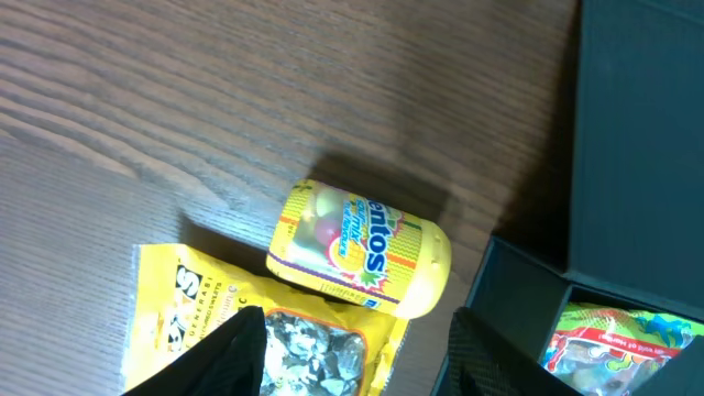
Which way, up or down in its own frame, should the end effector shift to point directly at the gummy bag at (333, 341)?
It's down in the gripper's frame.
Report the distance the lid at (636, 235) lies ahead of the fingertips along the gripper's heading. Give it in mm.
72 millimetres ahead.
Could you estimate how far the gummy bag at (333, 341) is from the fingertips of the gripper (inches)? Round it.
Something like 5 inches.
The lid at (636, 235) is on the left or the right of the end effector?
It's right for the lid at (636, 235).
